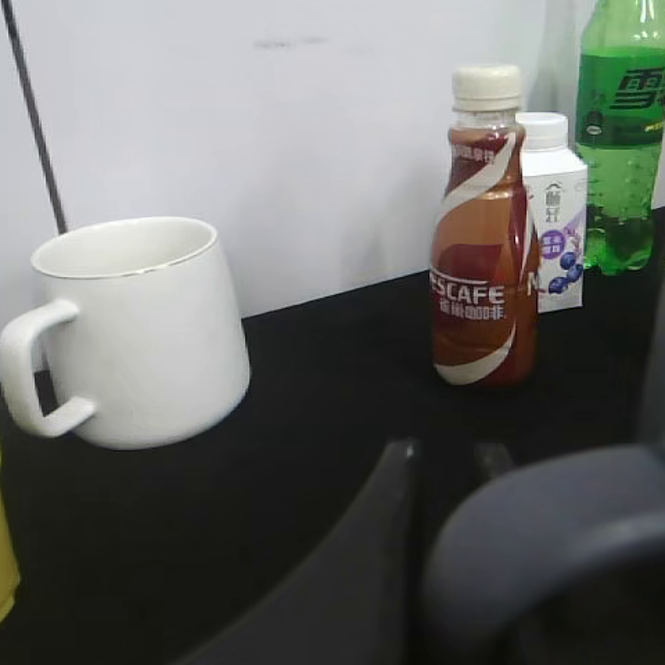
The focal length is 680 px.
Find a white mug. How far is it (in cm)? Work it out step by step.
Location: (139, 326)
Endpoints: (0, 359), (239, 313)
Size in the image = √((239 - 0)² + (359 - 313)²) = 243 px
Actual size ≈ 10.4 cm
Distance from the camera = focal length × actual size / size in the image = 680 × 10.4 / 243 = 29.1 cm
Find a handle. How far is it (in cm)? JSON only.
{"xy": [21, 333], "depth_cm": 27.5}
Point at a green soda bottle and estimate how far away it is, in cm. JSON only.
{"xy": [628, 45], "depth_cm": 43.6}
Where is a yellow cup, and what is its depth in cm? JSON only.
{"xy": [3, 575], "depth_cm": 23.4}
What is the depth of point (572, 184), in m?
0.41
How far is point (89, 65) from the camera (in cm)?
35.4
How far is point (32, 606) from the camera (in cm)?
23.9
